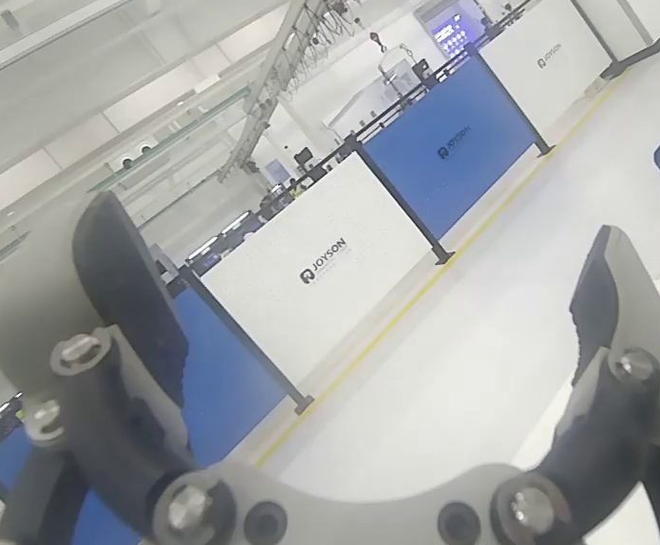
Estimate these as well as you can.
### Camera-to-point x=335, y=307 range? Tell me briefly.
Estimated at 2.71 m.

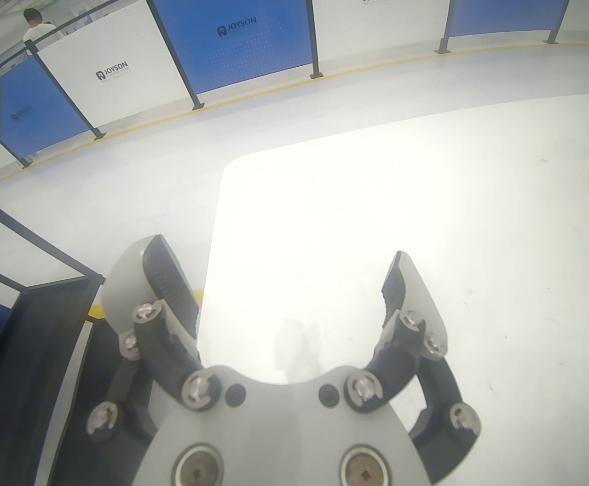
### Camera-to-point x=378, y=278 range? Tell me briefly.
Estimated at 0.25 m.

